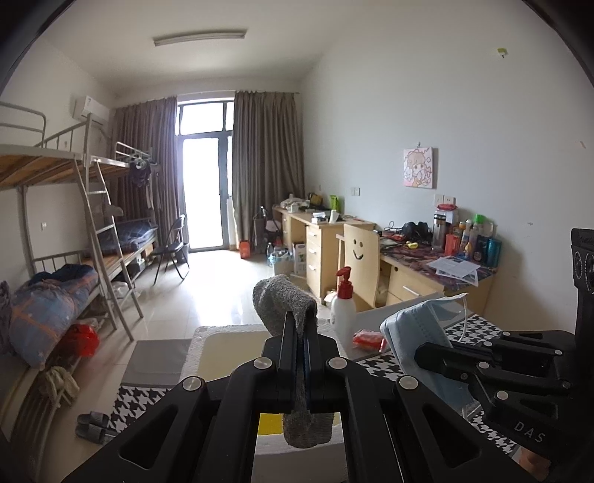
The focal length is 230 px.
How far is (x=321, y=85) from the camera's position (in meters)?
2.595

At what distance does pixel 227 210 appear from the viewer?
12.091ft

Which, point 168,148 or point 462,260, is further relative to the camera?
point 168,148

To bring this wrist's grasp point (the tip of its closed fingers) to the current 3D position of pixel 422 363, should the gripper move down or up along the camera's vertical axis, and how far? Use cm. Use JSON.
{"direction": "down", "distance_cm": 3.4}

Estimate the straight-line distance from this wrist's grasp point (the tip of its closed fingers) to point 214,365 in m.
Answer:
0.182

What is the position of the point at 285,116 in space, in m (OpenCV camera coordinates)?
(-0.227, -2.428, 3.363)

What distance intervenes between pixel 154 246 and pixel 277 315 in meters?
3.690

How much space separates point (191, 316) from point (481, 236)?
2288 mm

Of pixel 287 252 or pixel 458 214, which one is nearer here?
pixel 458 214

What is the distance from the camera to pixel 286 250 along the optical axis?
282.8 centimetres

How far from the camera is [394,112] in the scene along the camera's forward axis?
1509 millimetres

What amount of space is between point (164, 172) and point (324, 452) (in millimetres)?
3871

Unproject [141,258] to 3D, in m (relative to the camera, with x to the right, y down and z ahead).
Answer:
(-2.154, -0.007, 2.601)

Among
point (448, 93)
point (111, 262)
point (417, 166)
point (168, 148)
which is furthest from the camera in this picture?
point (168, 148)

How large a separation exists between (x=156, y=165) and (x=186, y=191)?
73.4cm

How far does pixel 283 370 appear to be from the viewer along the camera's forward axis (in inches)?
3.08

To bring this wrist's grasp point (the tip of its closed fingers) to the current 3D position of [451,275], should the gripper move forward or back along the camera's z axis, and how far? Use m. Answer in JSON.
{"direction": "forward", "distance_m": 0.695}

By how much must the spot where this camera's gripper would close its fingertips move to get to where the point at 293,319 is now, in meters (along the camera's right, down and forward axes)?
(-0.002, -0.005, -0.022)

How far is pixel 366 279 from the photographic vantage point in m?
1.279

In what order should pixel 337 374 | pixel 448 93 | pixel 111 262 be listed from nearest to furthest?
pixel 337 374, pixel 448 93, pixel 111 262

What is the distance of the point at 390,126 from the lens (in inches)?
63.37

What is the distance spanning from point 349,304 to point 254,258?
3.118 m

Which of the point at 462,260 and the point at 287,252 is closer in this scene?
the point at 462,260

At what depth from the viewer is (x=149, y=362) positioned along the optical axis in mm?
383

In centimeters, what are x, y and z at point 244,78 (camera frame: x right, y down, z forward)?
(-93.4, -305.9, 292.2)

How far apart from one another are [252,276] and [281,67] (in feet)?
10.892

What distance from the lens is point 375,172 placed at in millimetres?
1942
